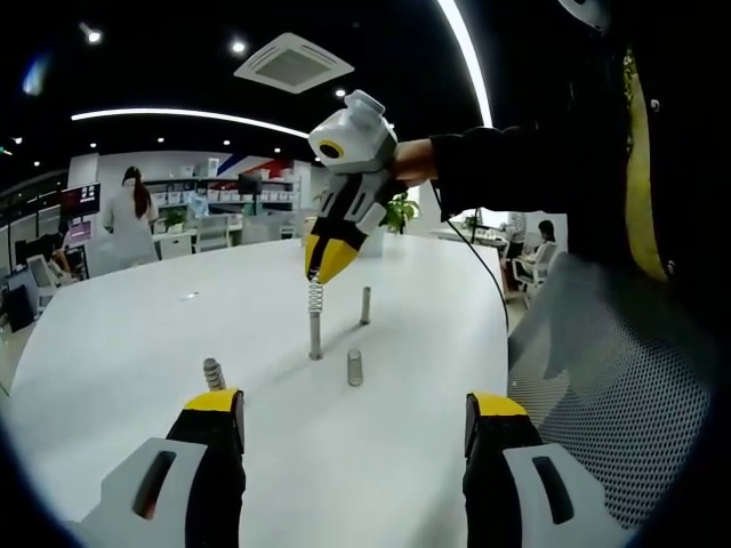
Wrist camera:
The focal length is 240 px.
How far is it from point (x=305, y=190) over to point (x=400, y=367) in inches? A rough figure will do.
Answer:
Roughly 268 inches
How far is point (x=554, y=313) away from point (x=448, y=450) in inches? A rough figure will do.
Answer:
Roughly 9 inches
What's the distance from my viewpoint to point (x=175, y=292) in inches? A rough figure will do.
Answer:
Roughly 18 inches
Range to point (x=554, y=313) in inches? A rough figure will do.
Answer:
Roughly 10 inches
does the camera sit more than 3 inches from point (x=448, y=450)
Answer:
Yes
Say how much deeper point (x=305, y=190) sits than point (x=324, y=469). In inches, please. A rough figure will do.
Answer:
Roughly 243 inches
